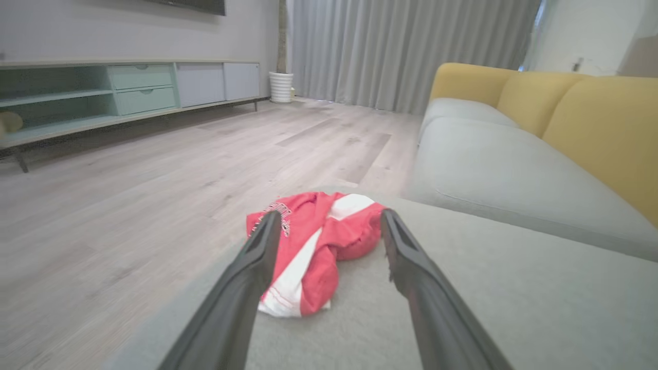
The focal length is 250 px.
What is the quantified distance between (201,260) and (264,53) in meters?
3.151

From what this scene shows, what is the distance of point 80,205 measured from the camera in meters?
0.978

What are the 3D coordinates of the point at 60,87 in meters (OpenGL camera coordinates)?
(-1.560, 0.637, -1.363)

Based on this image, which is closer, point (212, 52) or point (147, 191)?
point (147, 191)

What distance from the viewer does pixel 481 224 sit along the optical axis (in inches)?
16.33

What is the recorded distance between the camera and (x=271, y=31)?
3.165 m

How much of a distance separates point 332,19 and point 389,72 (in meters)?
1.080

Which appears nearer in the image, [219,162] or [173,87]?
[219,162]

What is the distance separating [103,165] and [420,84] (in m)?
3.498

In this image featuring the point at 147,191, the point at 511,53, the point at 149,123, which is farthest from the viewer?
the point at 511,53

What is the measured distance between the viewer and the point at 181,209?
102.5 cm

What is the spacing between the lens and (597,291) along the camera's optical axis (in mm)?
284

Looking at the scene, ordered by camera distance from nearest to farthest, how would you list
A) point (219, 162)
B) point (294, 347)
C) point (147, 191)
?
point (294, 347) < point (147, 191) < point (219, 162)

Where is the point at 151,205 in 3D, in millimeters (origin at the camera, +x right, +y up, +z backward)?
(-739, -39, -1031)

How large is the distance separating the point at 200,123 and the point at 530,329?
2.446m

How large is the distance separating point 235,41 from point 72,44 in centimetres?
153.4

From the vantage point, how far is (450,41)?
306.8 cm

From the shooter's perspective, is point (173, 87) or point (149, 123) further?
point (149, 123)

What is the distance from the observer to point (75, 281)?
0.671 metres

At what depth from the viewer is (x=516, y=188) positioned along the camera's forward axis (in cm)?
60.6

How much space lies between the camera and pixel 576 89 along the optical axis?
1131mm

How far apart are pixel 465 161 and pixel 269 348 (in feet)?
2.432

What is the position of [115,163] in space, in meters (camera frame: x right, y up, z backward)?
(-1.176, 0.181, -1.343)
